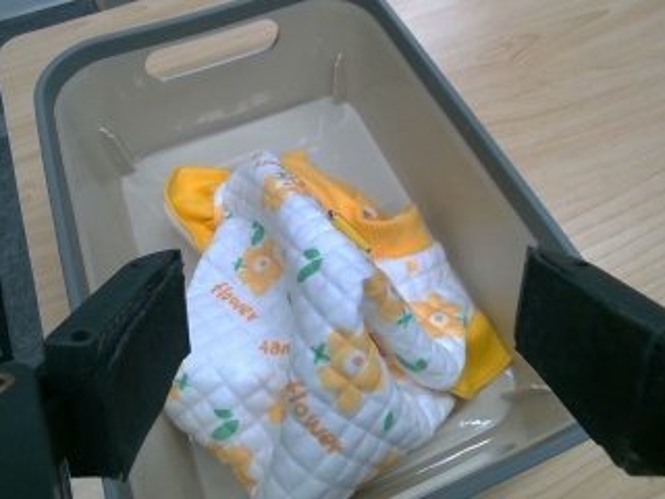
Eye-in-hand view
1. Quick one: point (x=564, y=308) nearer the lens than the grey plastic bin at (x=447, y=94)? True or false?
True
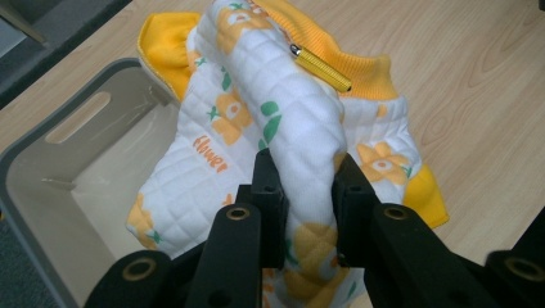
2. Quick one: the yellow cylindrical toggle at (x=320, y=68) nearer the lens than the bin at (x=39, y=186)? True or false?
True
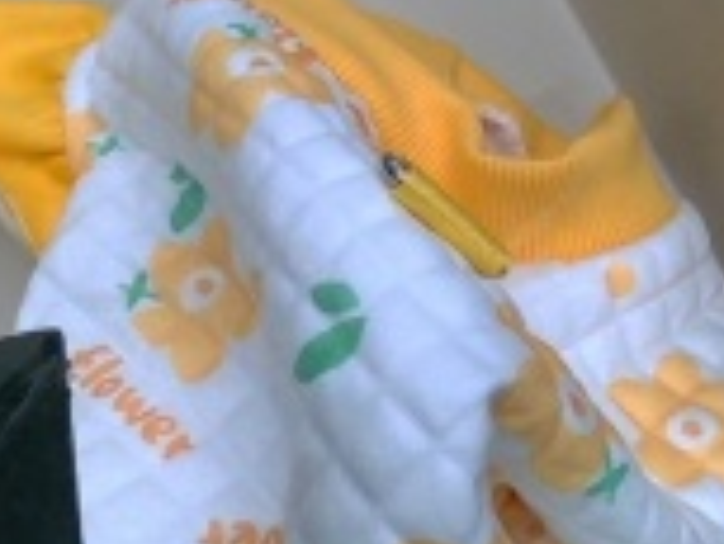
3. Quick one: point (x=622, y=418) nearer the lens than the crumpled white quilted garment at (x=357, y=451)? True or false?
False
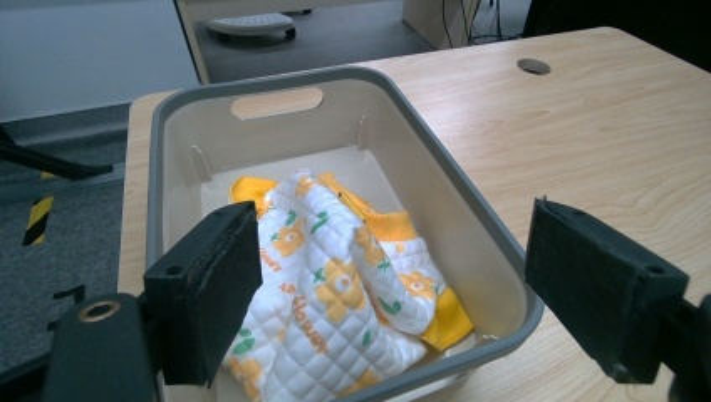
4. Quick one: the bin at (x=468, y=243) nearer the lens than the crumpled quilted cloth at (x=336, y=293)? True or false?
False
